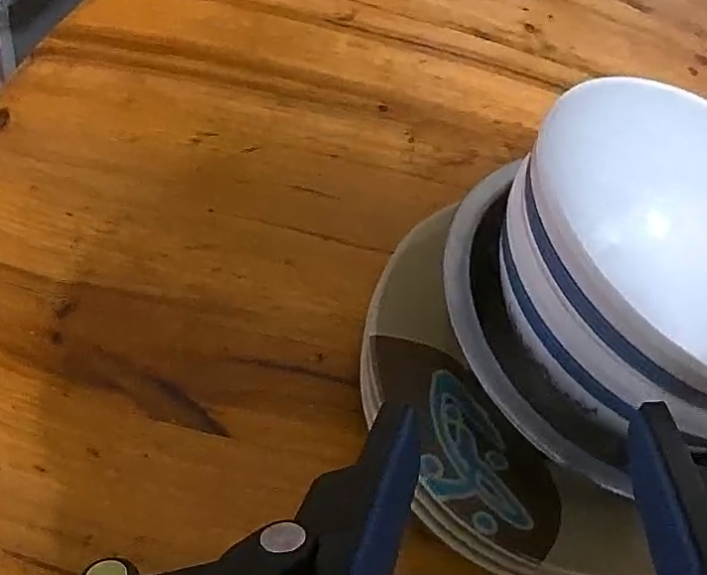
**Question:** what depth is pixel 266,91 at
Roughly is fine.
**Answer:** about 29 centimeters

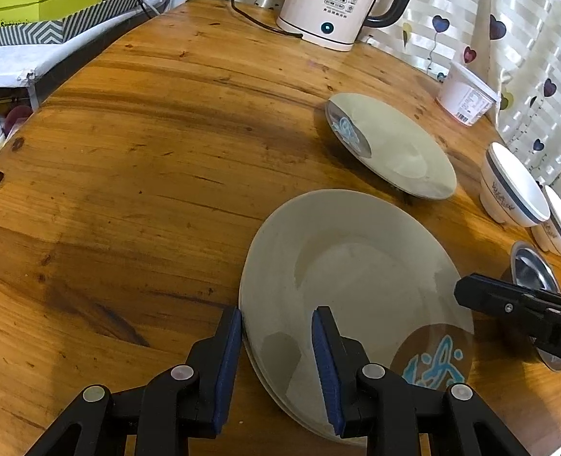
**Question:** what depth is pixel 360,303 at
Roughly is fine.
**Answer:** about 16 centimeters

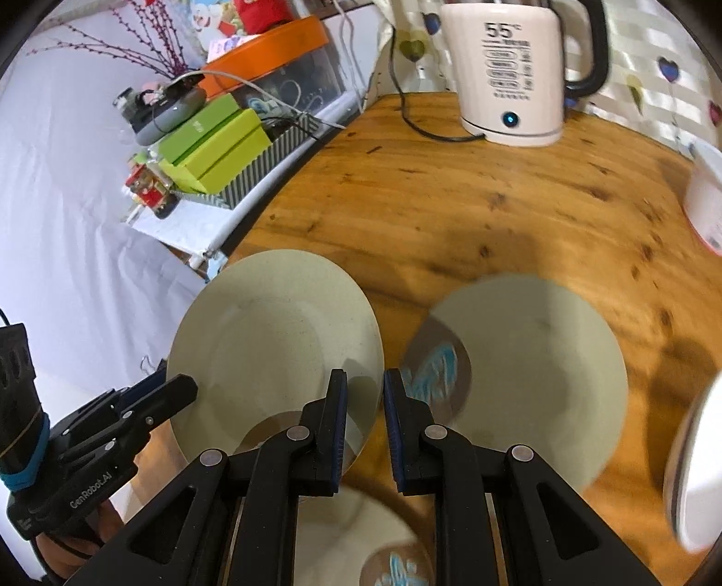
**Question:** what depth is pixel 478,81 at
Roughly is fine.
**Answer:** about 23 centimeters

